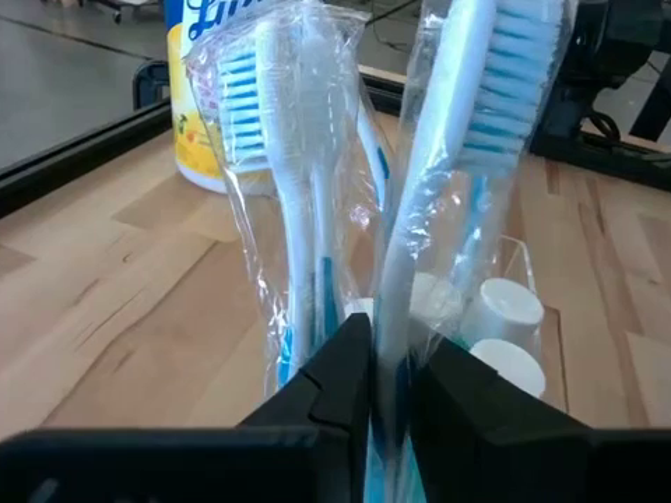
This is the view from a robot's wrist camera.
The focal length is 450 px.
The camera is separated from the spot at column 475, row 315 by 149 mm.
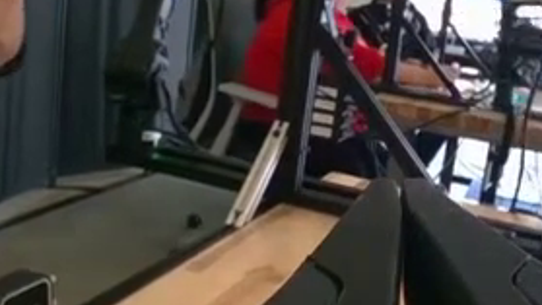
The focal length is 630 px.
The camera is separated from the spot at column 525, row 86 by 1683 mm.
